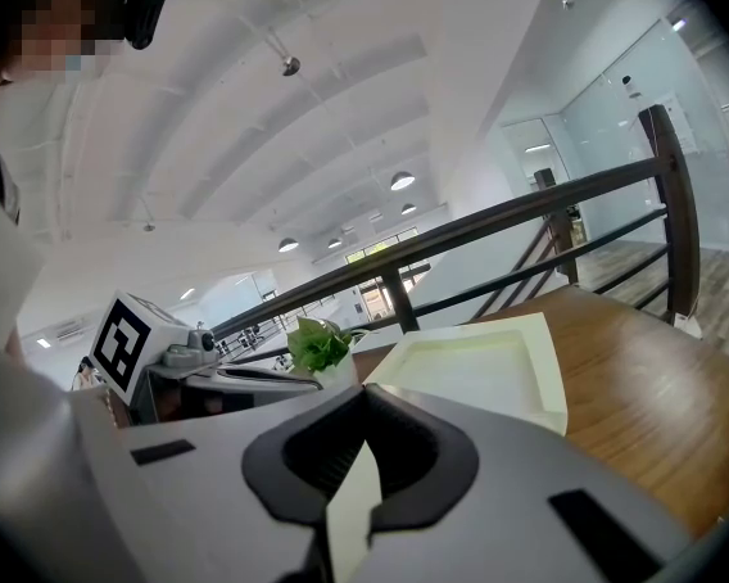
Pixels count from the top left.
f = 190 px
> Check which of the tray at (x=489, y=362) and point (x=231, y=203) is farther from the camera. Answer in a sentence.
When the tray at (x=489, y=362) and point (x=231, y=203) are compared by camera distance, the farther is point (x=231, y=203).
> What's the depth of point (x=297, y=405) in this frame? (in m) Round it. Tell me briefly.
Measured from the camera, point (x=297, y=405) is 0.08 m away.
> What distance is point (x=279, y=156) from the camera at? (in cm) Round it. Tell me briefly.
The distance between the lens and point (x=279, y=156) is 307 cm.
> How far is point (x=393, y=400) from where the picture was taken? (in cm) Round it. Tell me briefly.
Looking through the camera, point (x=393, y=400) is about 8 cm away.
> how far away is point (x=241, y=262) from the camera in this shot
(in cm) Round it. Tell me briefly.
From the lens, point (x=241, y=262) is about 483 cm away.
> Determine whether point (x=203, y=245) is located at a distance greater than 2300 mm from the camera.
Yes.
